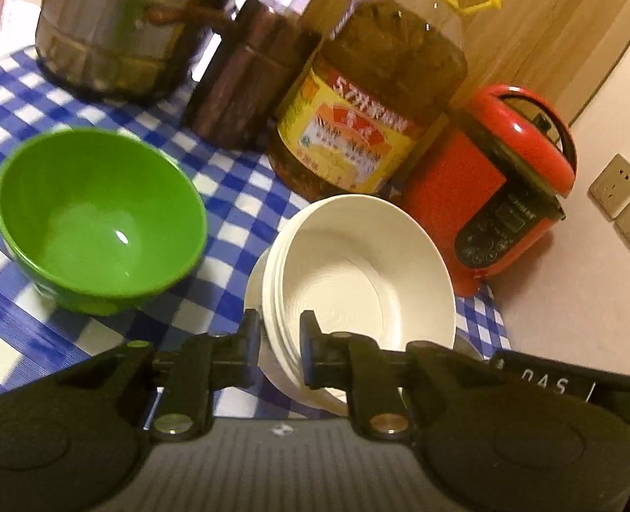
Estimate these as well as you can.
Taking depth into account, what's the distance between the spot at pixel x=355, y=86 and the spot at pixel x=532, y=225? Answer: 27.9 centimeters
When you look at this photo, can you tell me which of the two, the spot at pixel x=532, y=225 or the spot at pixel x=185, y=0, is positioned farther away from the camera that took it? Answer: the spot at pixel x=532, y=225
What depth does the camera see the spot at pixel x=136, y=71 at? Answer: 36.3 centimeters
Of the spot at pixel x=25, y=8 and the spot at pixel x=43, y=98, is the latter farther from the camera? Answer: no
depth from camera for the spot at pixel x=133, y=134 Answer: 36.9 centimeters
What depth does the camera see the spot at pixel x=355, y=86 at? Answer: 36.4 centimeters
